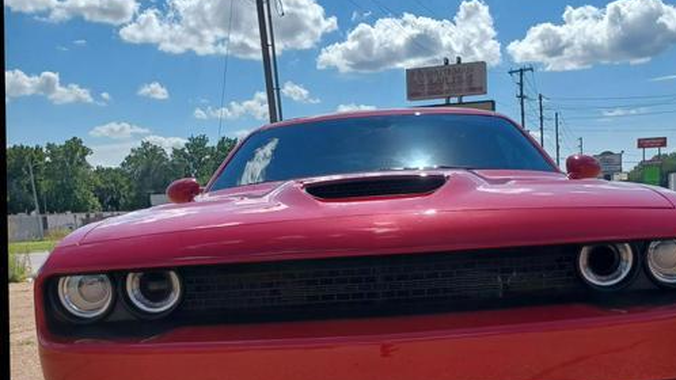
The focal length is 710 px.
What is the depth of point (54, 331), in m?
2.018
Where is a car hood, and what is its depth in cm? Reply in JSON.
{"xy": [384, 219], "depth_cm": 193.3}
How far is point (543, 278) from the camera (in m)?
2.000
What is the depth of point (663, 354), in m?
1.936
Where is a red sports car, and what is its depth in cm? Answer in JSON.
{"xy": [383, 325], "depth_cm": 190.5}
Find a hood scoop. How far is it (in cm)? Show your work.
Position in the image: (375, 186)
Opposite edges: (306, 190), (444, 182)
Span in the image = √((444 - 306)² + (190 - 182)²) = 138 px
True span ≈ 44.2 cm
Depth = focal length · true span / span in the image = 710 · 44.2 / 138 = 227.4 cm
